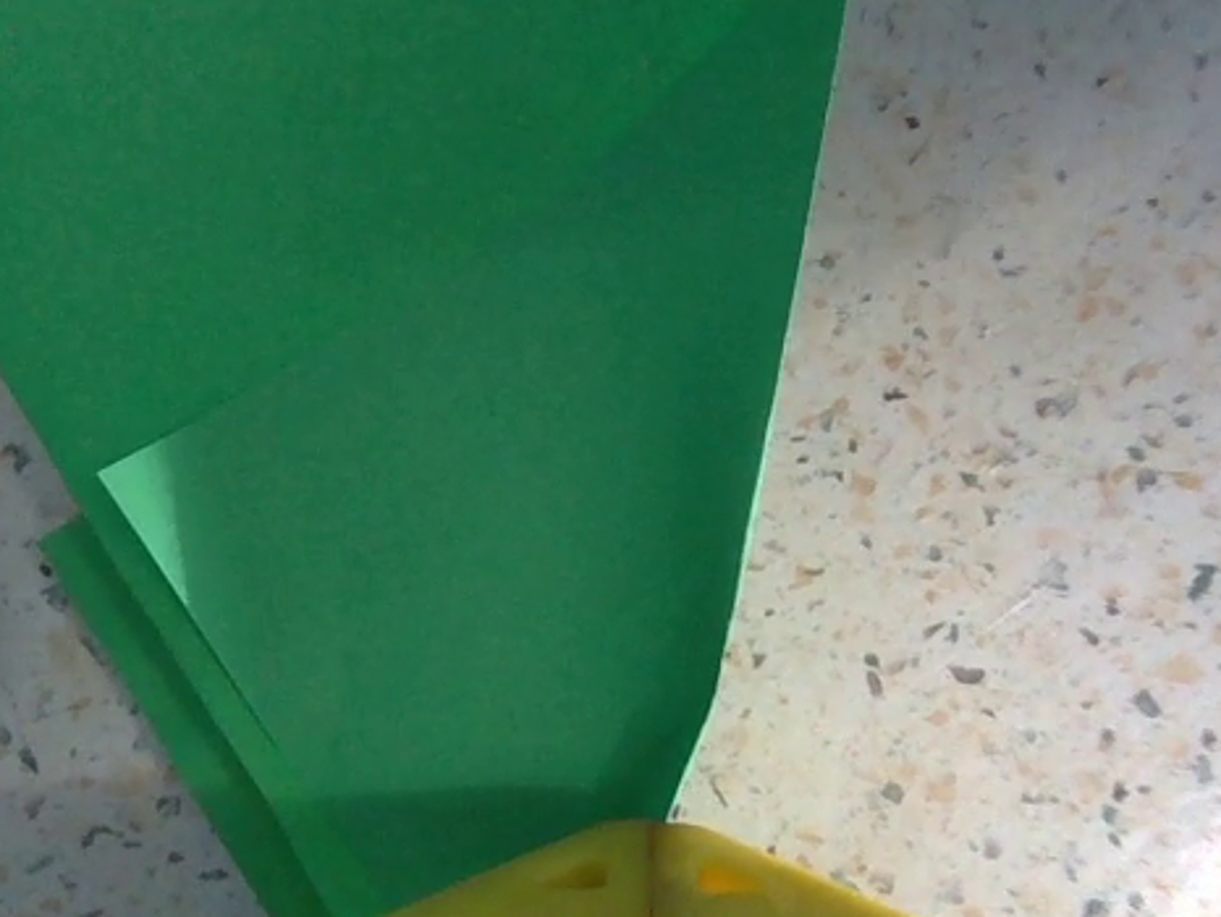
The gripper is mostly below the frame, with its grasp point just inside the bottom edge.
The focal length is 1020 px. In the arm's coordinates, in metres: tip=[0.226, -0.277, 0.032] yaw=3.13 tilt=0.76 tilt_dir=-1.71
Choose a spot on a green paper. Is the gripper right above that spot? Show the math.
Green paper: at (465, 145)
Spot straight below the gripper: (627, 868)
Gap right in the image ≈ -0.023 m
Gap up in the image ≈ 0.090 m
Image right, in the arm's axes = (cos(yaw), sin(yaw)) = (cos(3.13), sin(3.13)) = (-1.000, 0.012)
Image up, in the arm's axes = (-sin(yaw), cos(yaw)) = (-0.012, -1.000)
Move = gap right × image right + gap up × image up = -0.023 × (-1.000, 0.012) + 0.090 × (-0.012, -1.000) = (0.022, -0.090) m
Target = tip + move = (0.226, -0.277) + (0.022, -0.090) = (0.248, -0.367) m
Length of the move = √(0.022² + (-0.090)²) = 0.093 m
Lined up (within 0.02 m)? 0.093 ≥ 0.02, so no
